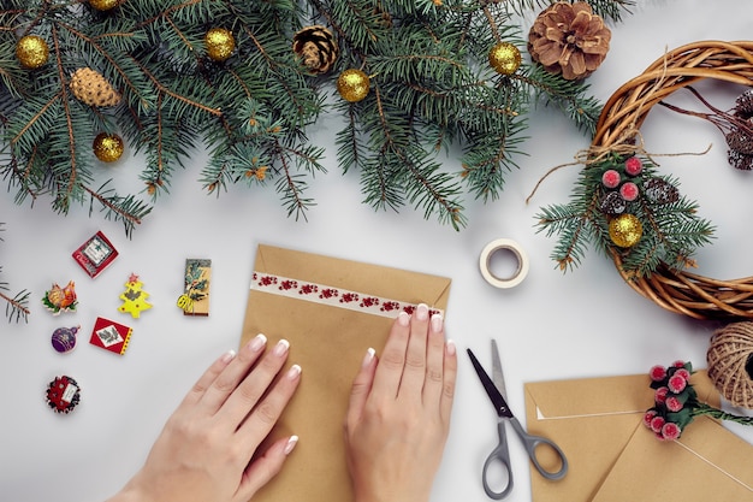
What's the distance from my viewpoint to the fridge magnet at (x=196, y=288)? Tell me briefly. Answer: Maybe 0.833 metres.
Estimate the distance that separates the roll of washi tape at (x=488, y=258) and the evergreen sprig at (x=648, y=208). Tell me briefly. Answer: approx 0.140 metres
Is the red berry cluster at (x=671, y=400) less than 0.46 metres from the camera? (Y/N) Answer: N.
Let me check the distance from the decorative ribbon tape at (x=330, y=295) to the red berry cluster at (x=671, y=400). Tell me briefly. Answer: About 0.294 metres apart.
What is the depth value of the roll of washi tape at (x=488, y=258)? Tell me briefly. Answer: 0.813 metres, roughly.
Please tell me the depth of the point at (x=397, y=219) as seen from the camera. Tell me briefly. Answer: Estimated at 0.825 metres.
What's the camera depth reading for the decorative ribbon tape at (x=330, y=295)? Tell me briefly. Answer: 0.826 metres or so.
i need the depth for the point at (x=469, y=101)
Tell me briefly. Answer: 0.750 metres, roughly.
